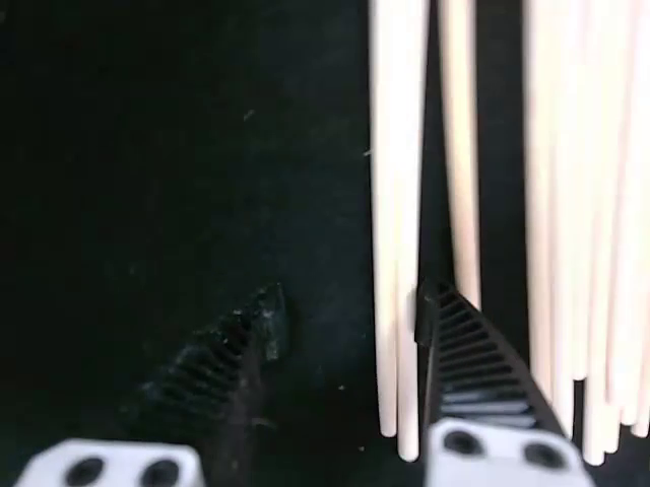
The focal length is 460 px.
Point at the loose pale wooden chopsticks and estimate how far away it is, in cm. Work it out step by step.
Pixel: (398, 203)
Edge pixels: (372, 230), (418, 230)
Apparent span = 418 - 372 = 46 px
Real span: about 1.2 cm
Distance from the camera = focal length * real span / apparent span = 460 * 1.2 / 46 = 12.0 cm
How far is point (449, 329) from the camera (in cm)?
10.4
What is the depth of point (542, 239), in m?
0.124
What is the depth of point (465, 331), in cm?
10.3
